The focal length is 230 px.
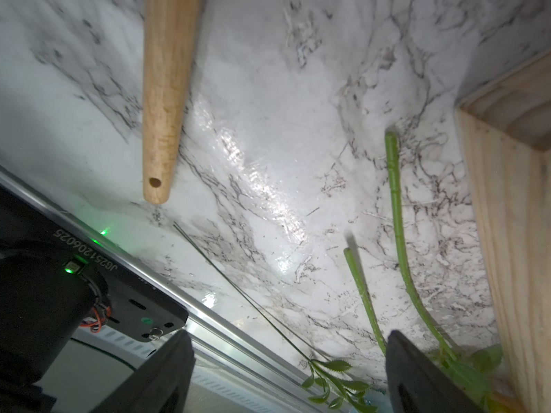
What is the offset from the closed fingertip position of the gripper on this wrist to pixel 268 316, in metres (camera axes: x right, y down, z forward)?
(-0.010, 0.045, 0.122)

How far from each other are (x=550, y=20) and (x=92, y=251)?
27.3cm

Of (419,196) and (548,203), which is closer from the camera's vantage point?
(548,203)

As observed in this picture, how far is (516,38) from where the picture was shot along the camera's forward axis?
0.09 metres

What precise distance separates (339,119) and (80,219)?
0.17 meters

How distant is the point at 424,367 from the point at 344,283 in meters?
0.11

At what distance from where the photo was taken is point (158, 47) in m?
0.09

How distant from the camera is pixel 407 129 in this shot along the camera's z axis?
111 millimetres

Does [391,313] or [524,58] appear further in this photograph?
[391,313]

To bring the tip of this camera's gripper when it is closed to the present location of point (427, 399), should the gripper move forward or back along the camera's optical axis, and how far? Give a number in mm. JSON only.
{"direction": "back", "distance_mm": 27}

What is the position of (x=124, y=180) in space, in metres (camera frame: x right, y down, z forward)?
(-0.087, -0.014, 0.137)

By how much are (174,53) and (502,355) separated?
367 millimetres

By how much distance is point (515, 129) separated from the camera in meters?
0.08

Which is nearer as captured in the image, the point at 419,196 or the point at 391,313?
the point at 419,196

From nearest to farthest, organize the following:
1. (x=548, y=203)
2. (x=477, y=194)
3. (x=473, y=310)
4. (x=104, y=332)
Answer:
(x=548, y=203) → (x=477, y=194) → (x=473, y=310) → (x=104, y=332)

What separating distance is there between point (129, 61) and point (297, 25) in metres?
0.07

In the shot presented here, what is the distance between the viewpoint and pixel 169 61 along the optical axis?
89 mm

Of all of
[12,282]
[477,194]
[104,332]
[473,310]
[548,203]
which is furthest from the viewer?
[104,332]

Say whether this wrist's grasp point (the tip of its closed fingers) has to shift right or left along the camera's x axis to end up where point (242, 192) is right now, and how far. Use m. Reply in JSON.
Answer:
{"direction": "left", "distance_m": 0.023}

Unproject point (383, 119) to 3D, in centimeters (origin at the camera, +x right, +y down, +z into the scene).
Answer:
(5.2, -3.9, 11.0)

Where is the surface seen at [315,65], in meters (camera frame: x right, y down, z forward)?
(0.017, -0.056, 0.098)

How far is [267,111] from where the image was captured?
0.363ft

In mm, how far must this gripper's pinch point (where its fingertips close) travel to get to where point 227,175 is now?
84

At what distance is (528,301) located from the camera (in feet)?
0.40

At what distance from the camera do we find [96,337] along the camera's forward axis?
8.72 inches

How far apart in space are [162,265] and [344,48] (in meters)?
0.18

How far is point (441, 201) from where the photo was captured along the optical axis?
5.26 inches
